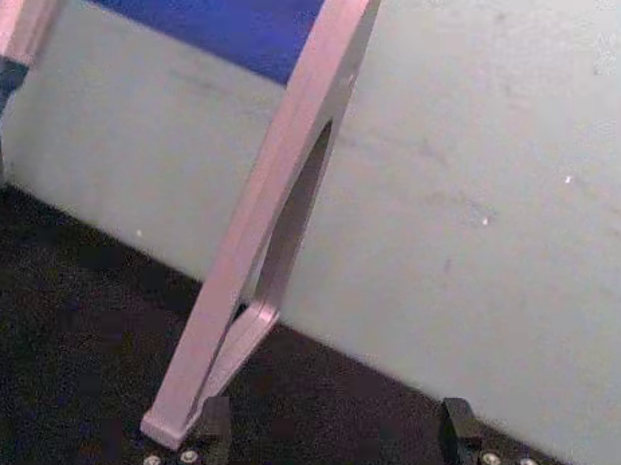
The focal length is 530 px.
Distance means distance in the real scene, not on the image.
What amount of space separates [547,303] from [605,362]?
64mm

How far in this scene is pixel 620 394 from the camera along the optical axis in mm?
401

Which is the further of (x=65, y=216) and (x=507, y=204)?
(x=65, y=216)

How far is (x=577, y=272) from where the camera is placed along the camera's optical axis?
384 millimetres

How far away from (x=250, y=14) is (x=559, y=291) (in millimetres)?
292

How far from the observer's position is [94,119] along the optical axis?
457 mm

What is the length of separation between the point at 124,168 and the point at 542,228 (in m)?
0.345

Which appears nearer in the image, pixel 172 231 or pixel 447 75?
pixel 447 75

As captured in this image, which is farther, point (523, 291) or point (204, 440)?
point (523, 291)

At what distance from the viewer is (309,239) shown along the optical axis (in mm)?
431

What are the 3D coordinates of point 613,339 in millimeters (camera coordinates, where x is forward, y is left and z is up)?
(391, -228, -81)

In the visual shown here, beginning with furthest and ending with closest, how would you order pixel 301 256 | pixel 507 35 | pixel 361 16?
1. pixel 301 256
2. pixel 507 35
3. pixel 361 16

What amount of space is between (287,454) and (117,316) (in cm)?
15.8

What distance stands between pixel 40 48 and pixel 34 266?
17.9cm

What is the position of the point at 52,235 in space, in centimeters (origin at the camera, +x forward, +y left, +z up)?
(44.3, 21.7, -0.2)

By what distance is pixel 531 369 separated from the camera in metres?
0.413

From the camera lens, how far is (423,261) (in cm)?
41.2

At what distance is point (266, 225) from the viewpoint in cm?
27.4

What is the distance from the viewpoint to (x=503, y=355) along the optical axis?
16.36 inches

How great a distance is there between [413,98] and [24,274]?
311mm

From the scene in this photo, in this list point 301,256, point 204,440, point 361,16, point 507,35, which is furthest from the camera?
point 301,256

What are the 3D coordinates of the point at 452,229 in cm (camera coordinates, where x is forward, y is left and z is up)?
(39.9, -10.7, 0.2)

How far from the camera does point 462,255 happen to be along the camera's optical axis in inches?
15.85
